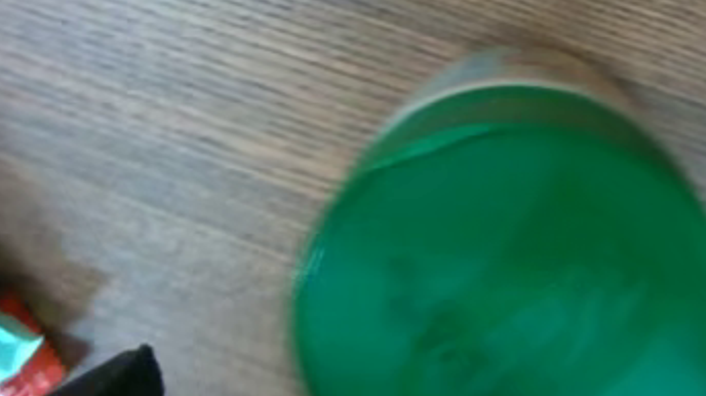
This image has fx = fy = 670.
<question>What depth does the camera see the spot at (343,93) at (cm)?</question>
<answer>about 17.5 centimetres</answer>
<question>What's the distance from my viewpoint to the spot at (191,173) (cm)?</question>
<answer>about 19.3 centimetres</answer>
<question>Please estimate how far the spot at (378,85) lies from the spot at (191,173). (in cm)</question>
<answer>about 6.0 centimetres</answer>
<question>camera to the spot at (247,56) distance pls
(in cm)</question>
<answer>about 17.8 centimetres</answer>
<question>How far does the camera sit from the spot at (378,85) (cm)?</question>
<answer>about 17.2 centimetres</answer>
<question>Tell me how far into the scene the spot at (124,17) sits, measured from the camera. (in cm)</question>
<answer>about 18.3 centimetres</answer>
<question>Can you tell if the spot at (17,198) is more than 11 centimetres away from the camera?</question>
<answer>yes</answer>
